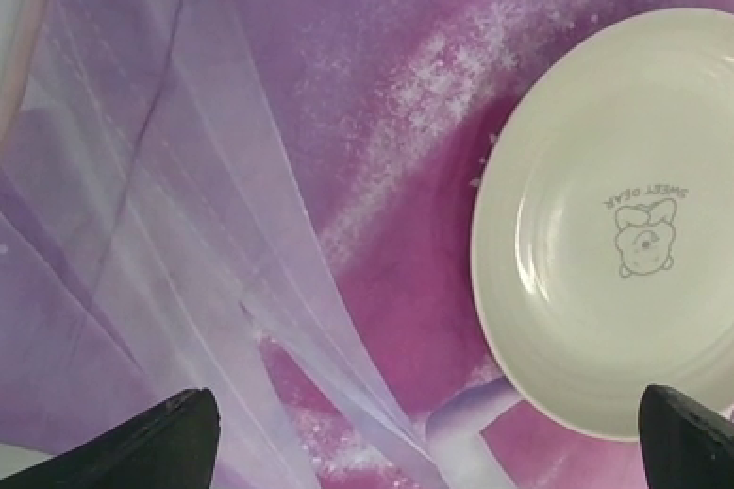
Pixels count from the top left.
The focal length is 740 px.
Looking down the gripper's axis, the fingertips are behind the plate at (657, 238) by 7.0 inches.
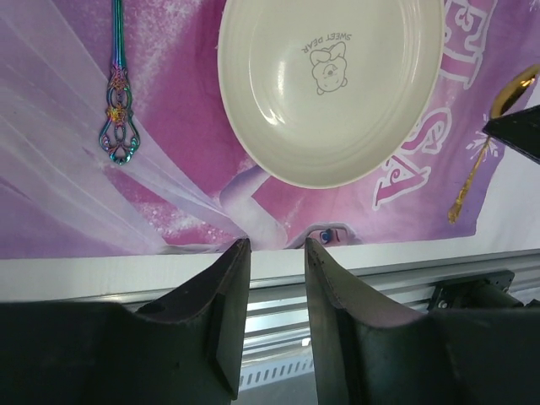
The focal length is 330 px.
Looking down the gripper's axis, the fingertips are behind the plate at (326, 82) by 6.7 inches.
